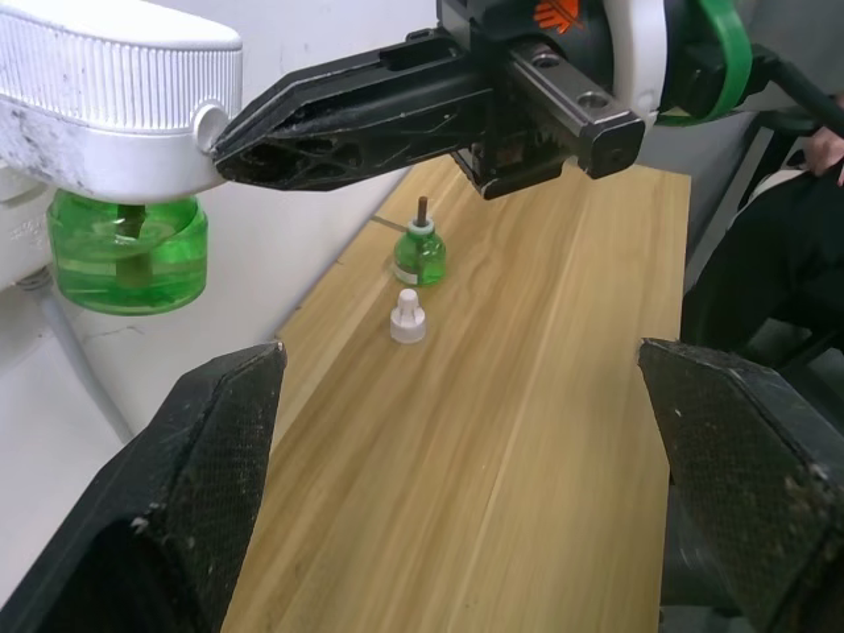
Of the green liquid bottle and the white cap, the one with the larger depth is the white cap.
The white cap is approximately 2.5 cm in width.
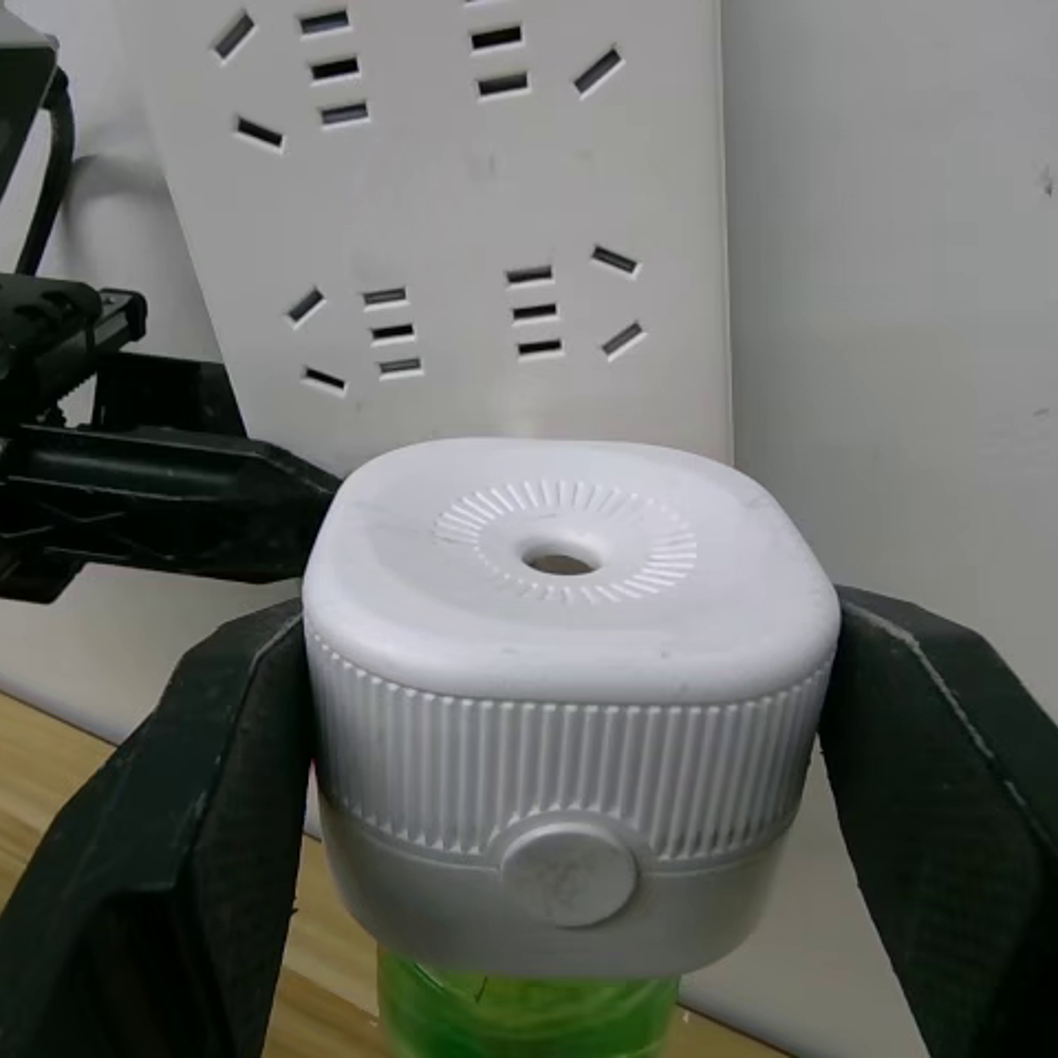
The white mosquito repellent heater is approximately 5.0 cm in width.
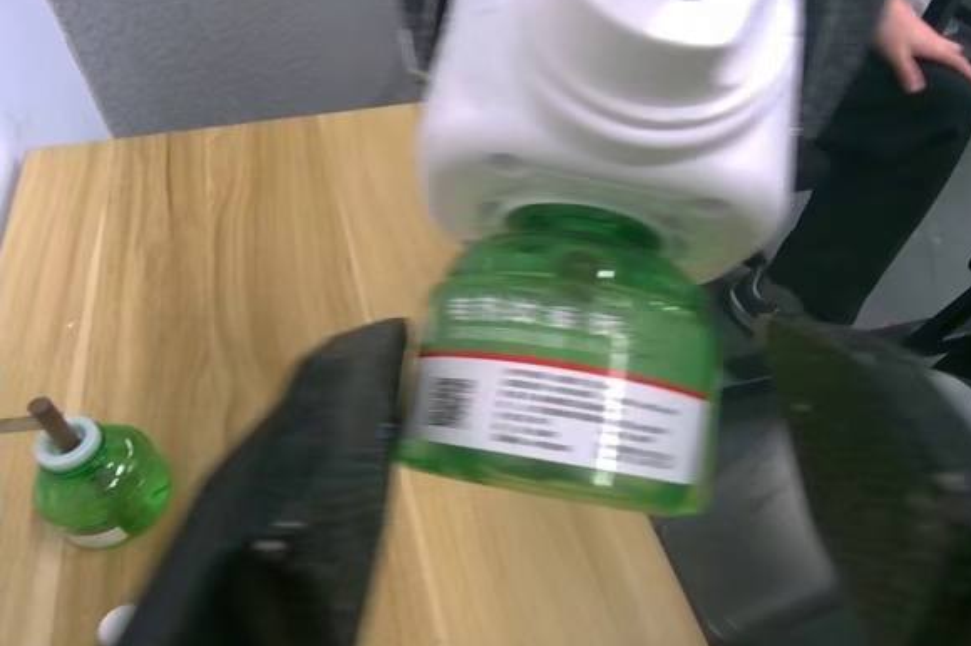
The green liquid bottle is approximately 3.7 cm in width.
